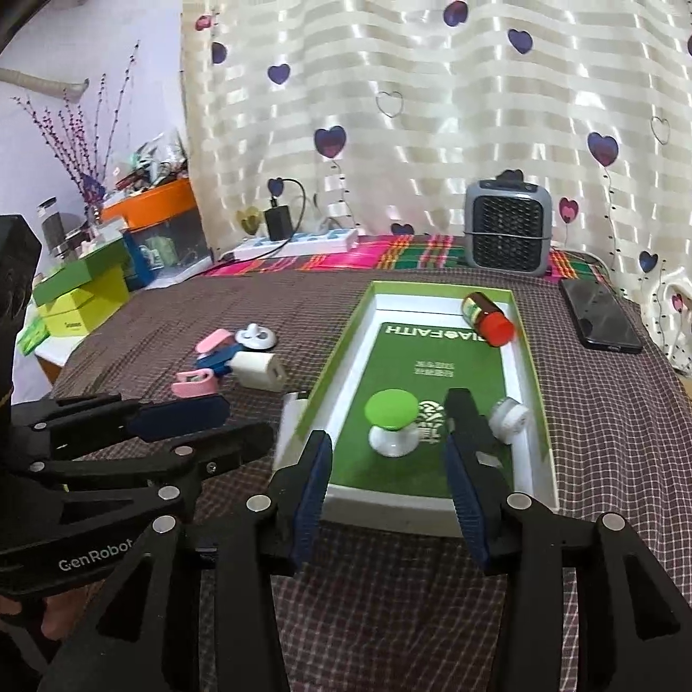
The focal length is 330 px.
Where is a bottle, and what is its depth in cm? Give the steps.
Pixel: (480, 311)
Edges: (475, 331), (498, 308)
Size in the image = sqrt((498 - 475)**2 + (331 - 308)**2) = 33 px
Actual size ~ 2.9 cm
Depth = focal length * actual size / size in the image = 330 * 2.9 / 33 = 29.0 cm
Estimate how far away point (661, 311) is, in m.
0.482
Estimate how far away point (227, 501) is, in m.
0.179
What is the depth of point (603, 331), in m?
0.279
